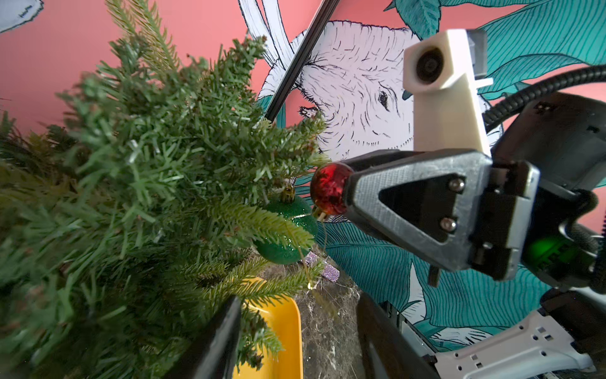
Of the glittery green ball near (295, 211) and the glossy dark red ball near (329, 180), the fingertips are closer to the glossy dark red ball.
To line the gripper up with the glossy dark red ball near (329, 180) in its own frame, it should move 0.6 inches right and 1.5 inches up.
